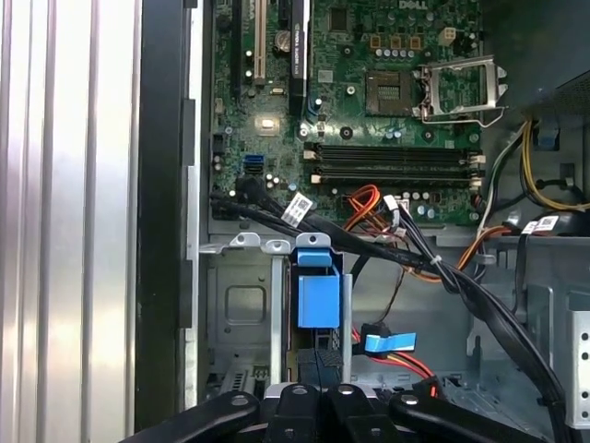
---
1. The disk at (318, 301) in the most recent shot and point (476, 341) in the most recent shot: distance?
About 18.4 centimetres.
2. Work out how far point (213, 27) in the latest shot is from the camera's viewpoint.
About 32.1 centimetres.
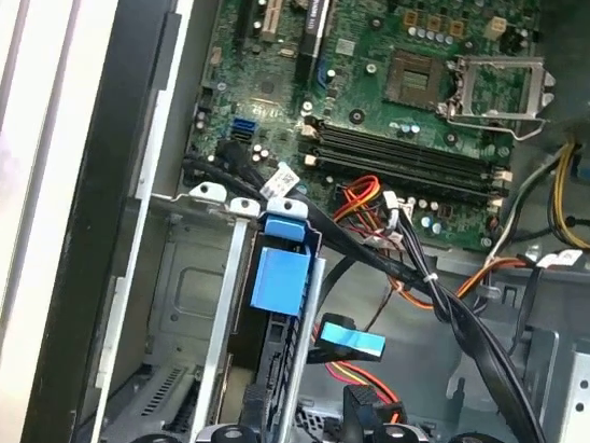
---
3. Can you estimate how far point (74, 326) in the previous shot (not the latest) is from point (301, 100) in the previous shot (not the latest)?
About 28.4 centimetres.
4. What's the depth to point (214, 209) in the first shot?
About 32.2 centimetres.
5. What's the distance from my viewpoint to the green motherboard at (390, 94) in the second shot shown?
About 33.3 centimetres.
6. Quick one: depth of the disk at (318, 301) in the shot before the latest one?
About 18.5 centimetres.
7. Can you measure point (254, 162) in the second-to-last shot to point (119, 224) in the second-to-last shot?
About 13.8 centimetres.
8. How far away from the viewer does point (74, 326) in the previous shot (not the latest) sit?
About 33.3 centimetres.
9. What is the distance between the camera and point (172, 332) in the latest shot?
About 32.4 centimetres.
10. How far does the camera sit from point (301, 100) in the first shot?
About 26.8 centimetres.
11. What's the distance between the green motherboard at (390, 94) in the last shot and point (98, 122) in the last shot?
About 23.4 centimetres.
